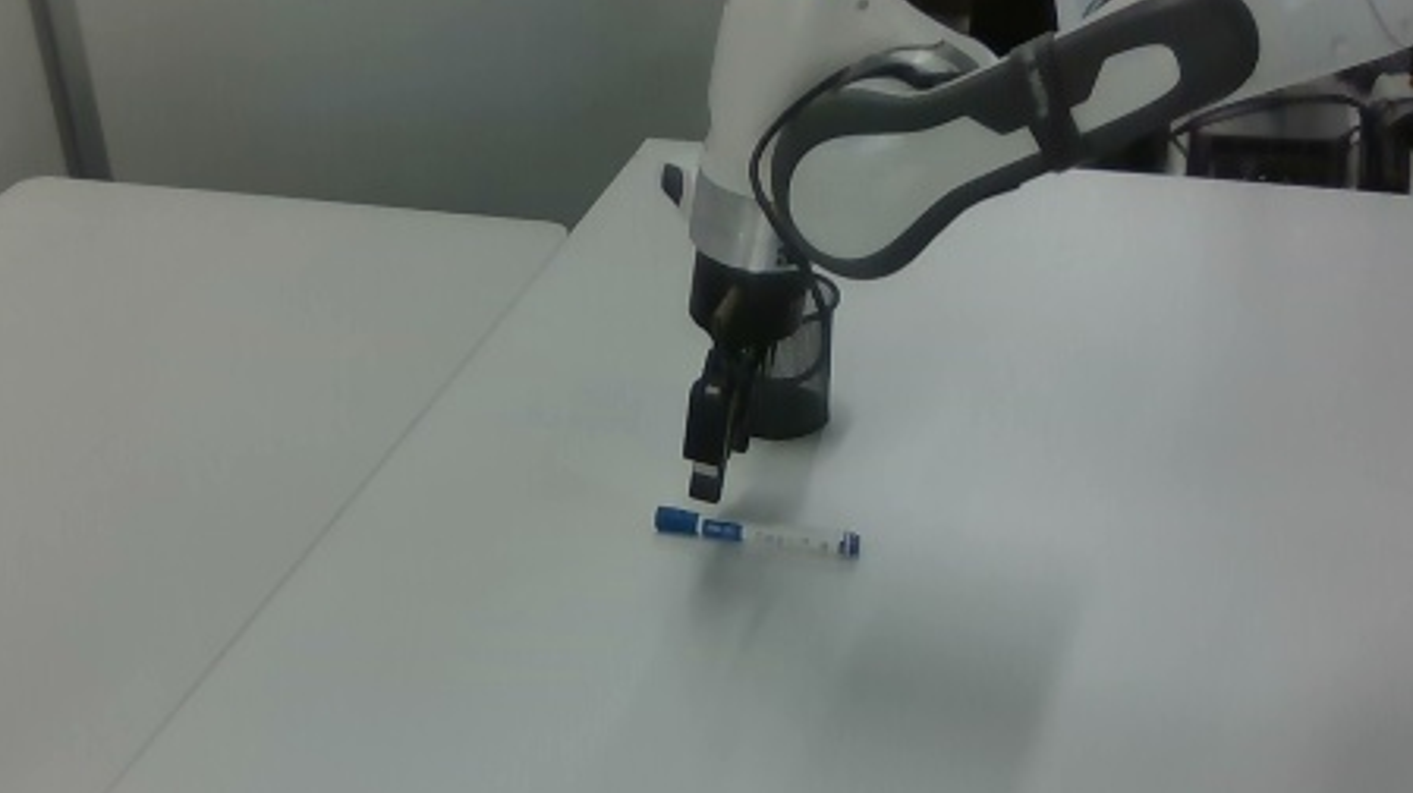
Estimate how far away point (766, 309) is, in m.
1.20
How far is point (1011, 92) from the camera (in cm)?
97.0
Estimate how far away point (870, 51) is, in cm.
108.9
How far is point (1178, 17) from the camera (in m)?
0.93
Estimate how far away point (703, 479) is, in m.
1.27
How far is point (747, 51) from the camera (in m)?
1.10
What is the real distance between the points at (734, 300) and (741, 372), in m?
0.05
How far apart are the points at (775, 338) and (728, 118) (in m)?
0.15
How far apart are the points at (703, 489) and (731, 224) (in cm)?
19.1
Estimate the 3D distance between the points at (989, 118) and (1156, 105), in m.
0.08
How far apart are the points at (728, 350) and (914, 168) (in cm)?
23.6
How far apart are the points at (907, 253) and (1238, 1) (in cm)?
20.3
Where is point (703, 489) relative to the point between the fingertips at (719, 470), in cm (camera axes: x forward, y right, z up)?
-4.0, -1.4, -1.7
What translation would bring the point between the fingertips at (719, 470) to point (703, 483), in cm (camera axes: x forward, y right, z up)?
-4.6, -1.5, -1.3
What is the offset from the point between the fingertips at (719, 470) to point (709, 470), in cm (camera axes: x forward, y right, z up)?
-5.2, -1.1, -0.5
